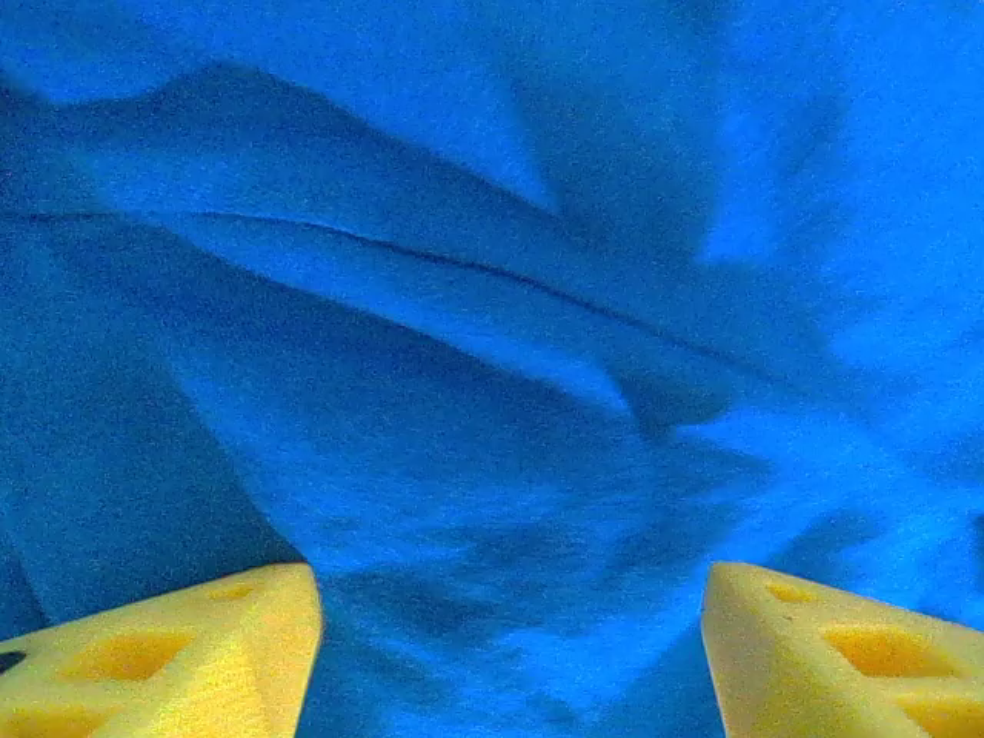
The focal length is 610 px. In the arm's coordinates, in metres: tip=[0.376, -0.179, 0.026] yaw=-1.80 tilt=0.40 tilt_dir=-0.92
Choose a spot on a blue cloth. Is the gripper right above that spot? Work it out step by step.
Blue cloth: pixel (511, 314)
Going straight down, the gripper lands at: (503, 588)
Gap right in the picture ≈ 0.000 m
Gap up in the picture ≈ 0.043 m
Picture right, in the arm's axes = (cos(yaw), sin(yaw)) = (cos(-1.80), sin(-1.80)) = (-0.227, -0.974)
Picture up, in the arm's axes = (-sin(yaw), cos(yaw)) = (0.974, -0.227)
Move = gap right × picture right + gap up × picture up = 0.000 × (-0.227, -0.974) + 0.043 × (0.974, -0.227) = (0.042, -0.010) m
New position = tip + move = (0.376, -0.179) + (0.042, -0.010) = (0.418, -0.189) m
Distance to move = √(0.042² + (-0.010)²) = 0.043 m
Lined up (within 0.02 m)? 0.043 ≥ 0.02, so no
